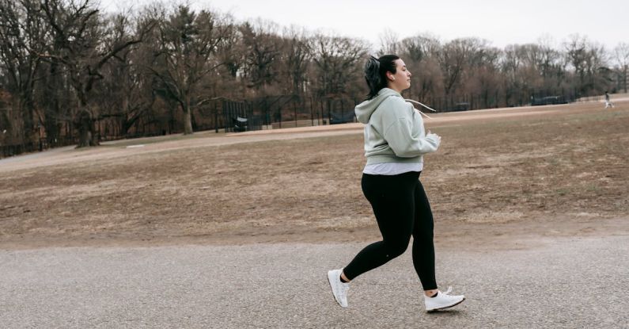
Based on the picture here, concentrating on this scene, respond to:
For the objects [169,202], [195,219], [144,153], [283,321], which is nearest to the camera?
[283,321]

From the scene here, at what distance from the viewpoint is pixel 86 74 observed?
123 feet

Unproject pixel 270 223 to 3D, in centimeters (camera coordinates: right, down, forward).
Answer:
(-65, 87, 860)

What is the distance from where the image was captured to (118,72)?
5125 centimetres

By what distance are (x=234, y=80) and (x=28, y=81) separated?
23.1m

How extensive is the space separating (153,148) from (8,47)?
68.6 ft

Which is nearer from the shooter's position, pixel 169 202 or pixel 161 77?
pixel 169 202

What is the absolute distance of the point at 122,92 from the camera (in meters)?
50.5

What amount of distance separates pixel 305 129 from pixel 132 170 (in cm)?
2491

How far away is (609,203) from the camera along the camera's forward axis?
8258mm

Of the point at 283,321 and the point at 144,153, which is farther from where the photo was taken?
the point at 144,153

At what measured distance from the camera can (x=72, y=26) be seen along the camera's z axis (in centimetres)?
3581

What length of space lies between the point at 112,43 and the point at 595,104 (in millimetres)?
41038

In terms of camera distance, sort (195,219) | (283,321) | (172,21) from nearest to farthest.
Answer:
(283,321) → (195,219) → (172,21)

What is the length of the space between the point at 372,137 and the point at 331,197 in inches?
261

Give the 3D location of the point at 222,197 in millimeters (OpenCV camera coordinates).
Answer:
(-1781, 645, 11375)

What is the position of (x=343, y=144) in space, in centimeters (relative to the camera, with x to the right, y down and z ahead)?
(104, -70, 2089)

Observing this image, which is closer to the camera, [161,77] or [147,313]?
[147,313]

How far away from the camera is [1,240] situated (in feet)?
28.3

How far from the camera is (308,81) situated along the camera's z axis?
77.8 metres

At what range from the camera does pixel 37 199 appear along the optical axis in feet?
42.4

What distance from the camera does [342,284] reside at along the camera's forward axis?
4.14 metres

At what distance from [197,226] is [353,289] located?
178 inches
